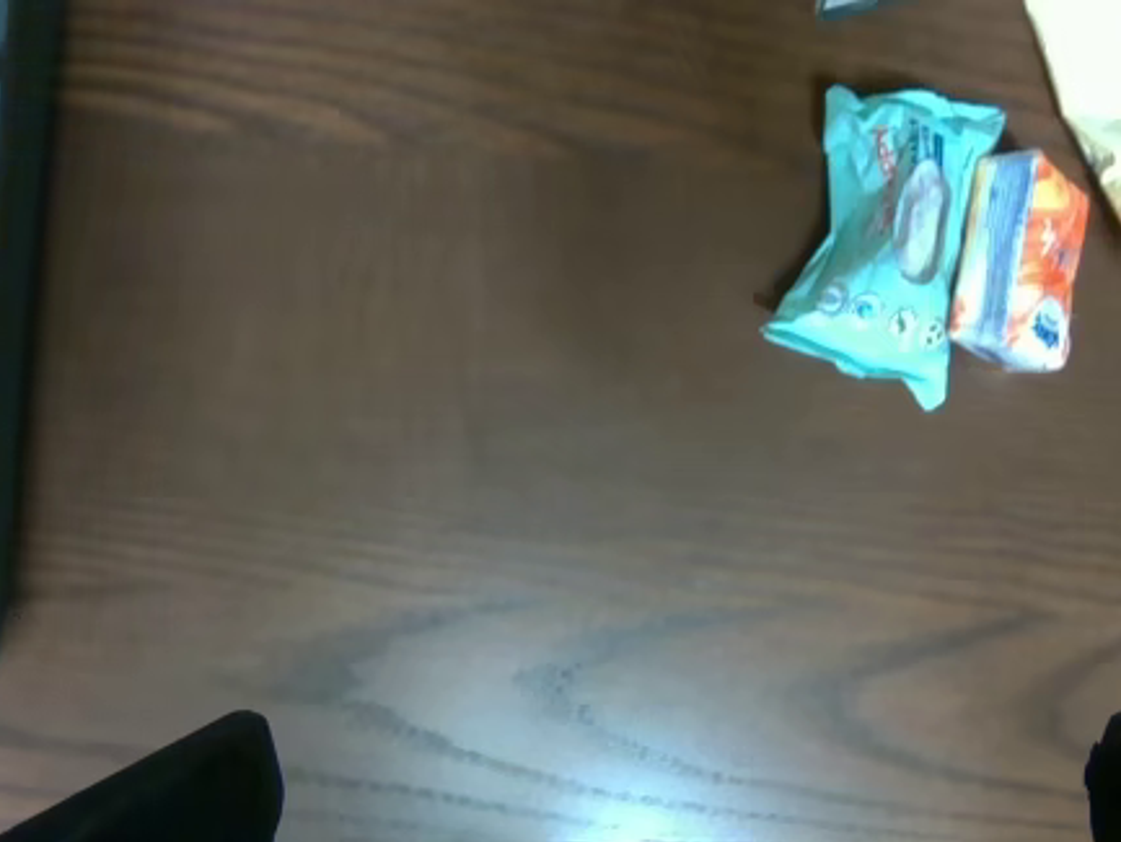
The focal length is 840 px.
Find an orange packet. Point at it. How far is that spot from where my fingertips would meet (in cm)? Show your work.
Where the fingertips would meet: pixel (668, 765), depth ~ 9.5 cm
Orange packet: pixel (1029, 208), depth ~ 30.7 cm
Ahead = object depth - fingertip depth = 30.7 - 9.5 = 21.2 cm
Right of the fingertips ~ 13.0 cm
Down from the fingertips ~ -12.9 cm
Total distance = sqrt(ahead**2 + right**2 + down**2) = sqrt(21.2**2 + 13.0**2 + (-12.9)**2) = 28.0 cm
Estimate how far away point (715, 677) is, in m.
0.344
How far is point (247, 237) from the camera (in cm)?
32.8
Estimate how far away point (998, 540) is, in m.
0.354
